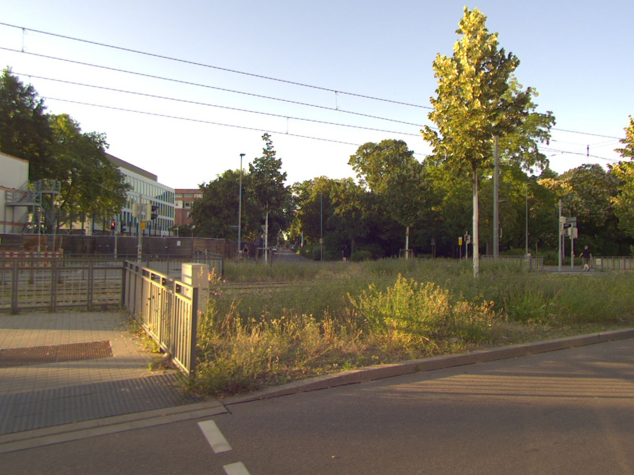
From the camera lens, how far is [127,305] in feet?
24.8

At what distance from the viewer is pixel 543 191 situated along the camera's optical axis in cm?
5433

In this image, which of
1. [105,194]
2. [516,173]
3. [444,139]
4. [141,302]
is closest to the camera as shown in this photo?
[141,302]

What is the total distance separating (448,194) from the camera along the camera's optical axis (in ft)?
180

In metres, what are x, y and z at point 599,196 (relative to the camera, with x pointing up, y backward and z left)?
(4.90, -54.99, -34.50)

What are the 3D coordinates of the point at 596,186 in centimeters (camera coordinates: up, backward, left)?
(607, -5477, -3406)

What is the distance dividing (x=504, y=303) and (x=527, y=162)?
5687cm

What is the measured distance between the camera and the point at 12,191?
1424 inches

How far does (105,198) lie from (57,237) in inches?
1426

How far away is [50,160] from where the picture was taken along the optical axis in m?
48.0

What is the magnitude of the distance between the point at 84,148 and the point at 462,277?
195ft

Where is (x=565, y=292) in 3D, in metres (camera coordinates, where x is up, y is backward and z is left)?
(-0.97, -8.30, -4.59)

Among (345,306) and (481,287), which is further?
(481,287)

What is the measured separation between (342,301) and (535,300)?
3.57m

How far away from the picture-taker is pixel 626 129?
48.7 feet

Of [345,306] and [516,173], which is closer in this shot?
[345,306]

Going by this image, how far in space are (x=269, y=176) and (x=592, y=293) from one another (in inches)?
560

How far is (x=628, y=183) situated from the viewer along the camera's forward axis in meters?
15.4

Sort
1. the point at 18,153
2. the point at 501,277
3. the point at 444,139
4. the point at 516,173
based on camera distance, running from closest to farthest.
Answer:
the point at 501,277, the point at 444,139, the point at 18,153, the point at 516,173

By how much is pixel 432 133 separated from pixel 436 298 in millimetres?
6097

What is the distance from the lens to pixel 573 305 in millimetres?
8070

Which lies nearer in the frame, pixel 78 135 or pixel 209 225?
pixel 209 225

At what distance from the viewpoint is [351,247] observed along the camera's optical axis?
55563 millimetres
